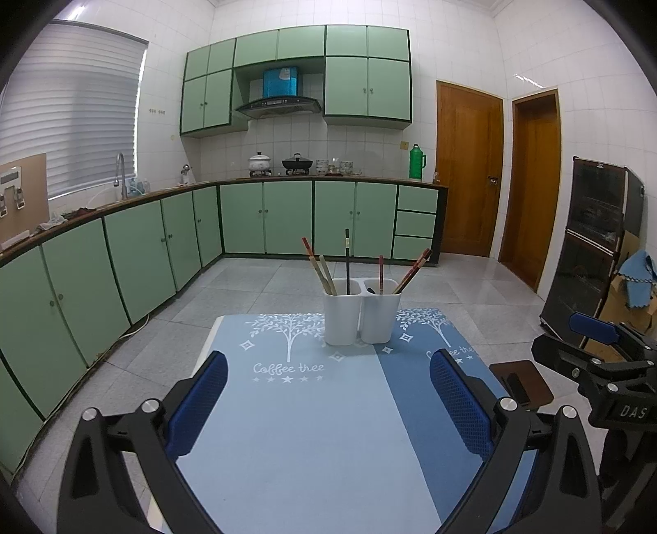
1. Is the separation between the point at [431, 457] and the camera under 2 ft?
Yes.
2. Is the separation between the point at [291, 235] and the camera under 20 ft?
Yes.
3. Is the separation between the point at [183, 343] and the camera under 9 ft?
Yes.
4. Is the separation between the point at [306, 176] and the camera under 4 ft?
No.
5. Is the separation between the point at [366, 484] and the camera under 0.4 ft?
No.
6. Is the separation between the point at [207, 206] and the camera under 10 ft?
Yes.
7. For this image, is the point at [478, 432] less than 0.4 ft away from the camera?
Yes.
